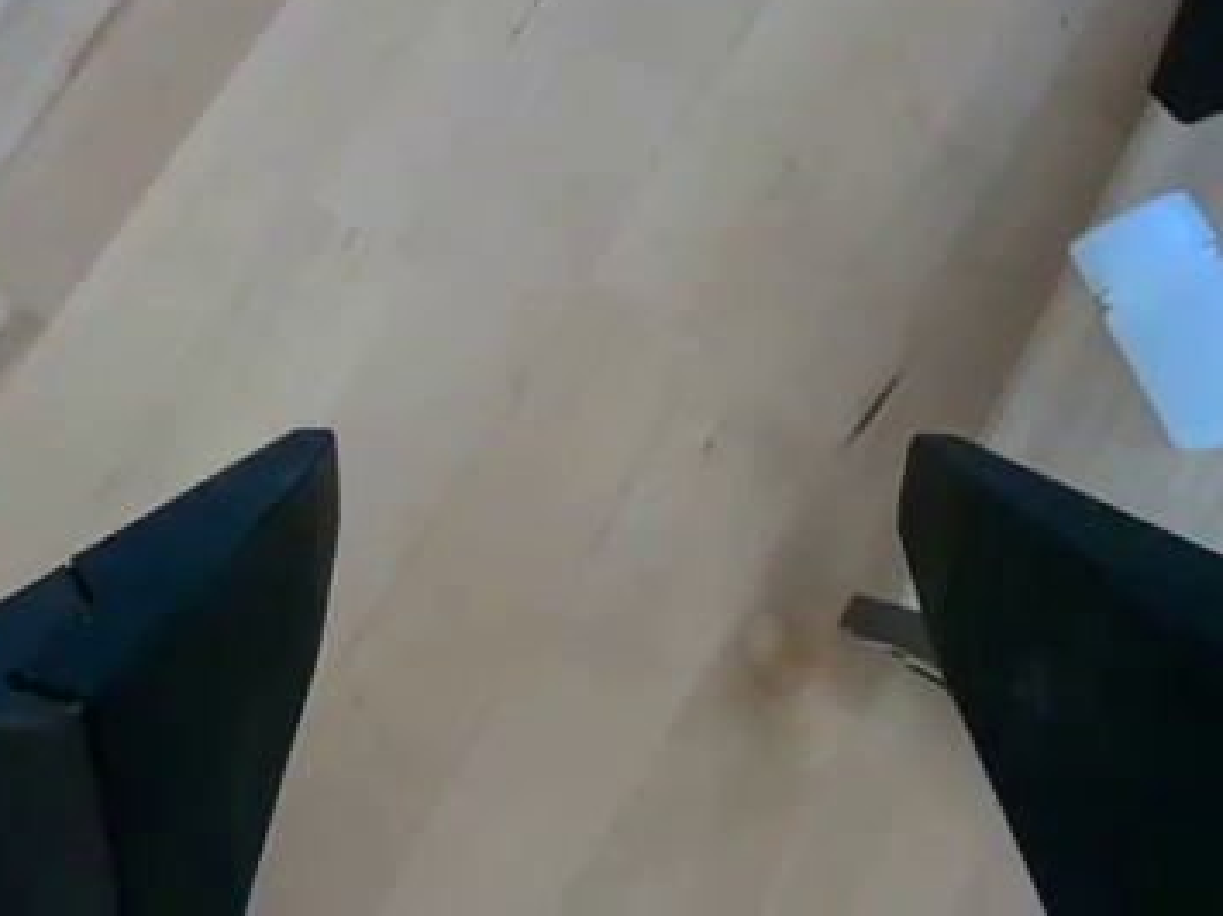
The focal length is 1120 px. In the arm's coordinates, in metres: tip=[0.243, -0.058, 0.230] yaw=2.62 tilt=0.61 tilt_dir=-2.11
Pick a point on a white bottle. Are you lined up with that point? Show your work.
White bottle: pixel (1207, 352)
Spot straight below the gripper: (548, 573)
Offset right in the image ≈ 0.163 m
Offset up in the image ≈ 0.050 m
Image right, in the arm's axes = (cos(yaw), sin(yaw)) = (cos(2.62), sin(2.62)) = (-0.867, 0.498)
Image up, in the arm's axes = (-sin(yaw), cos(yaw)) = (-0.498, -0.867)
Move = offset right · image right + offset up · image up = 0.163 · (-0.867, 0.498) + 0.050 · (-0.498, -0.867) = (-0.166, 0.038) m
New position = tip + move = (0.243, -0.058) + (-0.166, 0.038) = (0.077, -0.020) m
Distance to move = √((-0.166)² + 0.038²) = 0.170 m
Lined up (within 0.02 m)? 0.170 ≥ 0.02, so no
